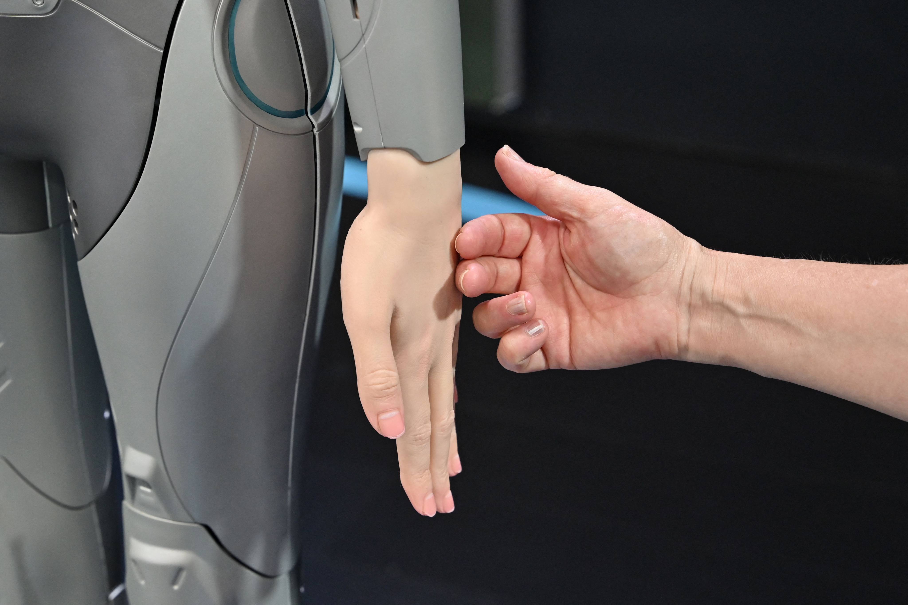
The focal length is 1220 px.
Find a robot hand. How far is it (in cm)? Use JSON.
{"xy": [408, 315], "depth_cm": 68.0}
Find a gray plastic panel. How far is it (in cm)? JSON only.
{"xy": [245, 363], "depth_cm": 69.1}
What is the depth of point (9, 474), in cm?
75.7
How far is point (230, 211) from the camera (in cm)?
65.9
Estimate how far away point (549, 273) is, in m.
0.81
